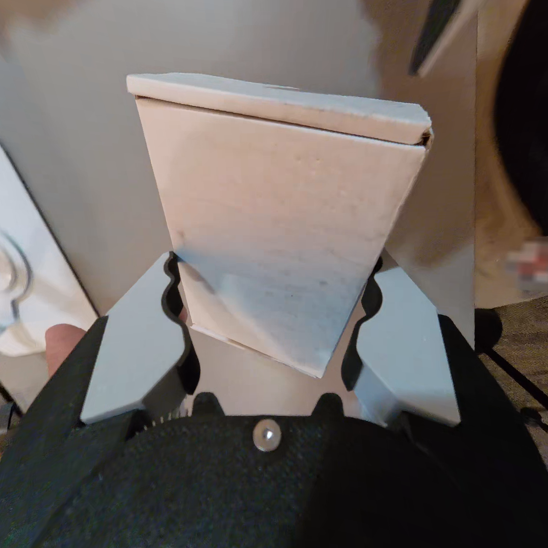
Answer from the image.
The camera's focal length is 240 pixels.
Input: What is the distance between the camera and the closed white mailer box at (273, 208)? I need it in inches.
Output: Somewhere near 3.9 inches.
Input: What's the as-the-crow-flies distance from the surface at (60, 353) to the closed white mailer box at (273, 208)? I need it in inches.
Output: Around 5.6 inches, point to point.
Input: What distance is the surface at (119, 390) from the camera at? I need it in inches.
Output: I'd estimate 2.4 inches.
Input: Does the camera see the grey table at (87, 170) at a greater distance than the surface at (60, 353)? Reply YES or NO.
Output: YES
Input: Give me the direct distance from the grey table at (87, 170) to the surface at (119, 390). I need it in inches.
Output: Approximately 9.2 inches.
